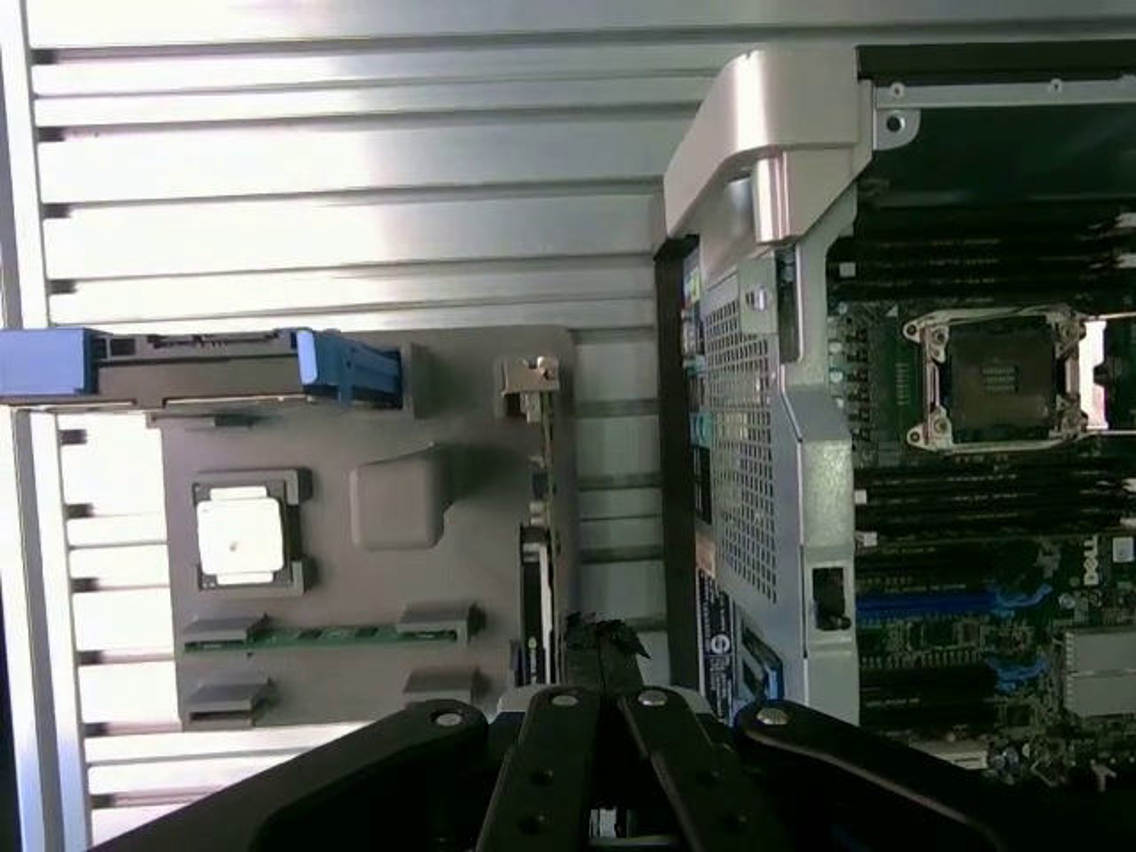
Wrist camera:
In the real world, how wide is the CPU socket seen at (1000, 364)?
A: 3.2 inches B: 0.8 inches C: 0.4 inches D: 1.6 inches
A
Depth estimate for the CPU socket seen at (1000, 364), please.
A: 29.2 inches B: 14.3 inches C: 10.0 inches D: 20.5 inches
B
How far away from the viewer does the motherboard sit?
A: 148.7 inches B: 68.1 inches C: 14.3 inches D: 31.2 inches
C
